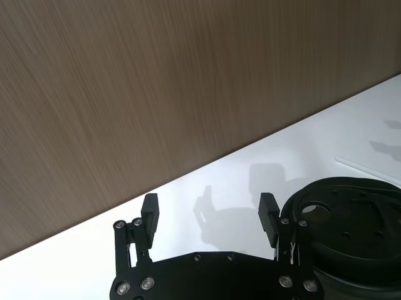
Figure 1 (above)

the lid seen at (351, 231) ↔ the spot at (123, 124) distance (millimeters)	293
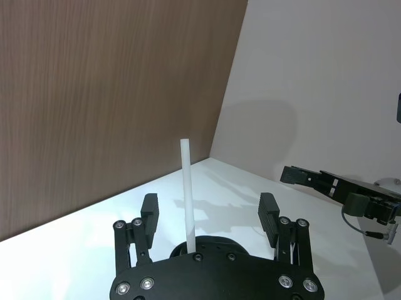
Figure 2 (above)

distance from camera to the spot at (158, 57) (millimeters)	487
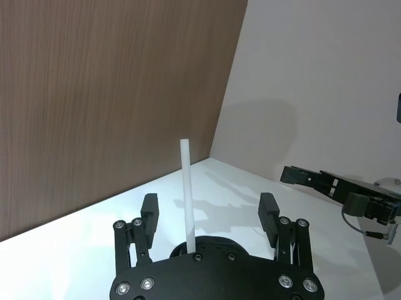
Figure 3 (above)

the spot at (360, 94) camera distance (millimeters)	687
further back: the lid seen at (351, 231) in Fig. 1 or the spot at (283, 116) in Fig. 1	spot at (283, 116) in Fig. 1
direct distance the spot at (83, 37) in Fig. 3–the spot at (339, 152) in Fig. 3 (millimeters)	724
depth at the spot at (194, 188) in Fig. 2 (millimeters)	630
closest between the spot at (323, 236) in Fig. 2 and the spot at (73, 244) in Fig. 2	spot at (73, 244) in Fig. 2
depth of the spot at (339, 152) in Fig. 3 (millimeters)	738
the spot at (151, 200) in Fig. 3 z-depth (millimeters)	175
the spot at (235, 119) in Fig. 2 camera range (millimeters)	858
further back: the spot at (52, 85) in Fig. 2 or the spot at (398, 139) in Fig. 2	spot at (398, 139) in Fig. 2
